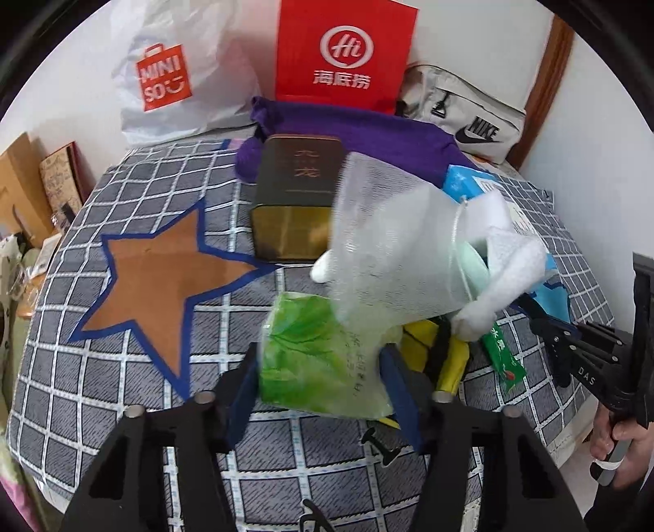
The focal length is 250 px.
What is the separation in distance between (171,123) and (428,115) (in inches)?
18.25

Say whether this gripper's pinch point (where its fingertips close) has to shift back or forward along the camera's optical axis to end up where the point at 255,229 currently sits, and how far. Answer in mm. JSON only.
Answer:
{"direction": "forward", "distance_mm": 44}

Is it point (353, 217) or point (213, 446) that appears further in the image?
point (353, 217)

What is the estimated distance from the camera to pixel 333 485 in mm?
119

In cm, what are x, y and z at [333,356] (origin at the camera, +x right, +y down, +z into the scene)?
(0.5, 3.1, 10.6)

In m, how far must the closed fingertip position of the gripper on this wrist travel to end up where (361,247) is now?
0.057

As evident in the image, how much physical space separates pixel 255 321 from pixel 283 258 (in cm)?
6.0

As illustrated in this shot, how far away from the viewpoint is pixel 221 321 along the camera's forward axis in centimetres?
16.9

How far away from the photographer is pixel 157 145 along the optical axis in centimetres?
29.5

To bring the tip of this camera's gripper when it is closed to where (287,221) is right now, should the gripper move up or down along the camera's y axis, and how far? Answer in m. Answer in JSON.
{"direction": "up", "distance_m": 0.078}

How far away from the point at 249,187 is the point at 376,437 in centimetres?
25.9

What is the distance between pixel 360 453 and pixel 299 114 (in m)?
0.466

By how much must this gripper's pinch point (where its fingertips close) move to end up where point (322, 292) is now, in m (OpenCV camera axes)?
(0.000, -0.028, 0.066)

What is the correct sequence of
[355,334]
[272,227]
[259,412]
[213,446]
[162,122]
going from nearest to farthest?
[213,446] < [355,334] < [259,412] < [272,227] < [162,122]

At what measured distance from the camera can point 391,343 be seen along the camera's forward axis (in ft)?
0.375

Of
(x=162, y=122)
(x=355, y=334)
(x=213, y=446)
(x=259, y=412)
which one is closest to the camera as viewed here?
(x=213, y=446)

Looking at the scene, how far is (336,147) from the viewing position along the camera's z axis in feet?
0.702

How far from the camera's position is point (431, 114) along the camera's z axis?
38.0 centimetres

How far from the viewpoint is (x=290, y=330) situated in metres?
0.106

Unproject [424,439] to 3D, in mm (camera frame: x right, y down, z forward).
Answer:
(31, 47, 62)

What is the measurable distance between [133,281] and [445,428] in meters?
0.237

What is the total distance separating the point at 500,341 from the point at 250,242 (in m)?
0.239

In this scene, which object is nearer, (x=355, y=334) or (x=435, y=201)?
(x=355, y=334)

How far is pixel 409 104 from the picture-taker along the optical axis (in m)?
0.381

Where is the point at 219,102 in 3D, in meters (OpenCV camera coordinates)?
(-0.155, -0.272, 0.280)

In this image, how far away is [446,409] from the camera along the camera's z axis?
0.068 metres

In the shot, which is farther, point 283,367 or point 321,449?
point 321,449
